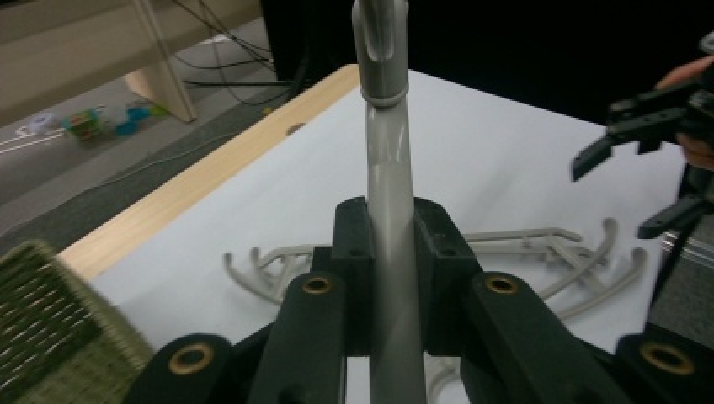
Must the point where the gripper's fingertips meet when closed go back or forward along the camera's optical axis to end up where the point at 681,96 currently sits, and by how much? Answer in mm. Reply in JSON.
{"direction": "forward", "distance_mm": 168}

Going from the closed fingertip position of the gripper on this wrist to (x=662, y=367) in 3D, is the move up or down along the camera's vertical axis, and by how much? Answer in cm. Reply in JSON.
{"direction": "down", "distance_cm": 1.8}

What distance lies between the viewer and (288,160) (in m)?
0.531

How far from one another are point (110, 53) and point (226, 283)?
1.357 metres

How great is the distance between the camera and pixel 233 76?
1932 millimetres

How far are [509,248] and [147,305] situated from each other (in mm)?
399

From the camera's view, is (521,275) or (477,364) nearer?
(477,364)

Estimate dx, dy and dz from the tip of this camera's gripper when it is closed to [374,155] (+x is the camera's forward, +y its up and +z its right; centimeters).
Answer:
(0.5, 2.2, -0.4)

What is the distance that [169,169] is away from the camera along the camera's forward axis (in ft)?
4.839

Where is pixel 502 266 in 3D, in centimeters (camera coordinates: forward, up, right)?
(40.0, -7.1, 15.9)

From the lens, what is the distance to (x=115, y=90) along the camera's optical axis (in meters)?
1.881

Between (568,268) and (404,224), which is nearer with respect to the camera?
(404,224)

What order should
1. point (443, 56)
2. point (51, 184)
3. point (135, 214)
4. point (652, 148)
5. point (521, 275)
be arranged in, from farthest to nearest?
1. point (51, 184)
2. point (443, 56)
3. point (135, 214)
4. point (521, 275)
5. point (652, 148)

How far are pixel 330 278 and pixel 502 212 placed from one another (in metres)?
0.418

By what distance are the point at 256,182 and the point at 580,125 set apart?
489 mm

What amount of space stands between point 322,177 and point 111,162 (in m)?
1.425

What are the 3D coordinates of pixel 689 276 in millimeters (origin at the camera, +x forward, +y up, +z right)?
(1065, -220, 975)

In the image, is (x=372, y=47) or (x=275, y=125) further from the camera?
(x=275, y=125)

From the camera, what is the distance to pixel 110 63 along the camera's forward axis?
1.344 metres

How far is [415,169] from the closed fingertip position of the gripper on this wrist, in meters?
0.403

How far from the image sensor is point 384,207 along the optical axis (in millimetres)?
102

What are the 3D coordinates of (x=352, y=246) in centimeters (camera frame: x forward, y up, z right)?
(8.3, -1.0, -0.1)

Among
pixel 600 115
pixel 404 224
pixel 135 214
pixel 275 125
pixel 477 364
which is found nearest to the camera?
pixel 477 364

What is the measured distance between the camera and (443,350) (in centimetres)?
8.2

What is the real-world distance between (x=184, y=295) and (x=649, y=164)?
61.0 centimetres

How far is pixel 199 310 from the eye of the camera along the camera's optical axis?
14.90 inches

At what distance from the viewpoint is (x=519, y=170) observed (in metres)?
0.495
